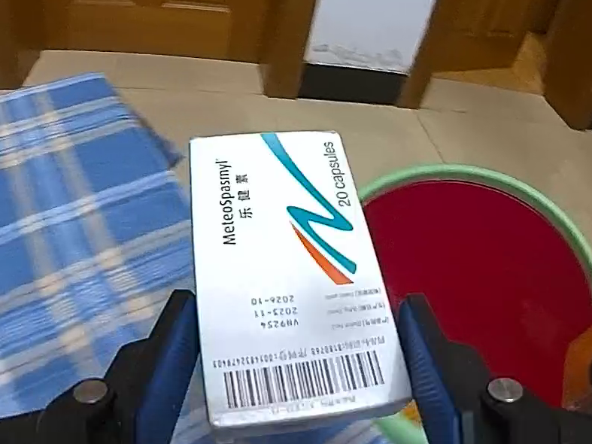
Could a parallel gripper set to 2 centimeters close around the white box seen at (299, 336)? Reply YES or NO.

NO

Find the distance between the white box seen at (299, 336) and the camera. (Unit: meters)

0.105

